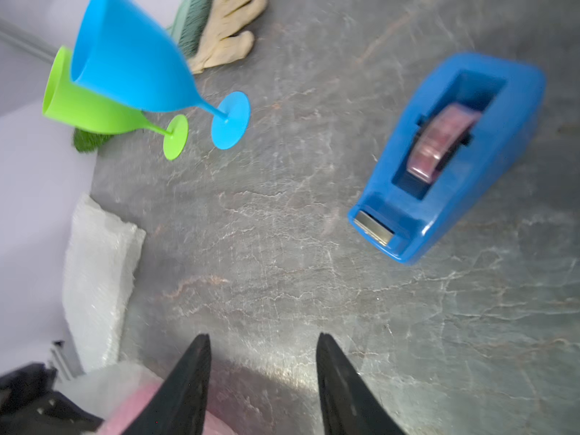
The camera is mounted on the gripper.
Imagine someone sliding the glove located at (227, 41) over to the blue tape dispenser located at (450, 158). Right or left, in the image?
Right.

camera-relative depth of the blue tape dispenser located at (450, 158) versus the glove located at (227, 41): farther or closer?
Closer.

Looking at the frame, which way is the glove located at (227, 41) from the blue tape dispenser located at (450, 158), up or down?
Up.

